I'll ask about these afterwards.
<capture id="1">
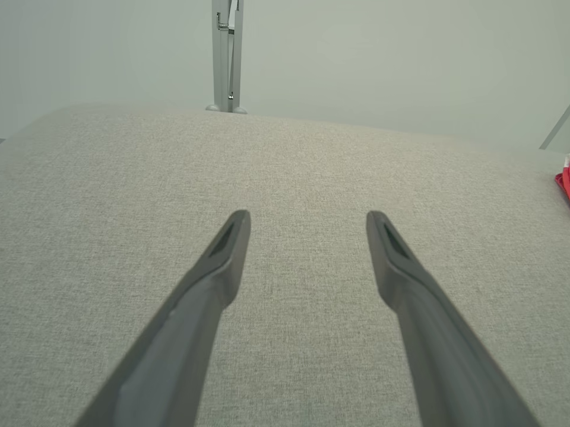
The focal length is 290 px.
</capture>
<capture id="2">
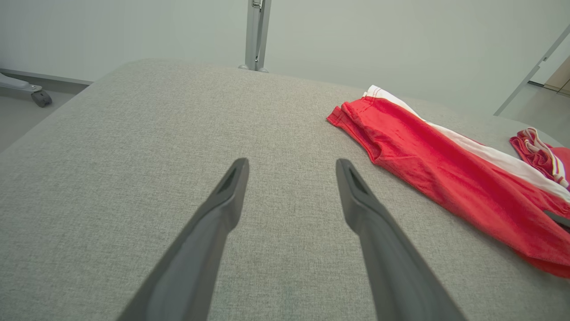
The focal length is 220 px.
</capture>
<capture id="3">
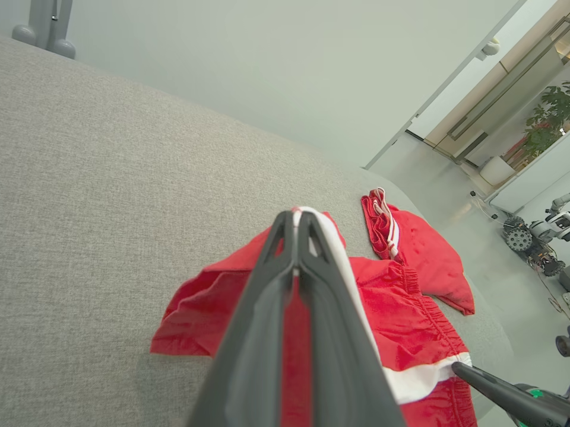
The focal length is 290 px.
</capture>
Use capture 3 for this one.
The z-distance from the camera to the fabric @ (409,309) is 27.5 centimeters.
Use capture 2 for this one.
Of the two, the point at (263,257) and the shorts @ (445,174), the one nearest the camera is the point at (263,257).
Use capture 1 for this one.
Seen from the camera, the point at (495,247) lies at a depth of 26.1 centimeters.
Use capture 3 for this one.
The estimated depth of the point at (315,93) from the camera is 79.1 centimeters.
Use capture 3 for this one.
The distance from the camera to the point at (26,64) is 28.0 centimeters.
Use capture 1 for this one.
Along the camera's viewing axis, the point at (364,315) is 20.3 centimeters out.
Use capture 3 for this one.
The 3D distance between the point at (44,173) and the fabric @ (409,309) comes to 32.8 centimeters.
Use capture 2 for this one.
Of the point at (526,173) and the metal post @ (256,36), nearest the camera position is the point at (526,173).
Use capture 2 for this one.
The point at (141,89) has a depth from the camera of 31.0 centimeters.
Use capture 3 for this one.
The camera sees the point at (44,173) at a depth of 21.0 centimeters.
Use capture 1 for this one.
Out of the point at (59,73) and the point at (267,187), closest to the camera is the point at (267,187).
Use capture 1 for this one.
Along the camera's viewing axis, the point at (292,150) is 34.8 centimeters out.
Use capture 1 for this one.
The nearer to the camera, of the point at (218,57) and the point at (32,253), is the point at (32,253).
